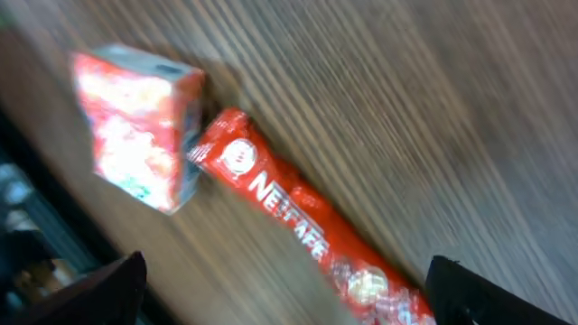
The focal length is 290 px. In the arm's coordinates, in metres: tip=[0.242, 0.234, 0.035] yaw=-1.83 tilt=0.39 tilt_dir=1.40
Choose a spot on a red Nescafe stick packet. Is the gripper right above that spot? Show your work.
Red Nescafe stick packet: at (298, 227)
Where the gripper would land: (328, 192)
Error right in the picture ≈ -0.010 m
Error up in the picture ≈ -0.014 m
Picture right, in the arm's axes = (cos(yaw), sin(yaw)) = (cos(-1.83), sin(-1.83)) = (-0.256, -0.967)
Picture up, in the arm's axes = (-sin(yaw), cos(yaw)) = (0.967, -0.256)
Move = error right × picture right + error up × picture up = -0.010 × (-0.256, -0.967) + (-0.014) × (0.967, -0.256) = (-0.011, 0.013) m
New position = tip + move = (0.242, 0.234) + (-0.011, 0.013) = (0.231, 0.247) m
Length of the move = √((-0.011)² + 0.013²) = 0.017 m
Lined up (within 0.02 m)? 0.017 < 0.02, so yes
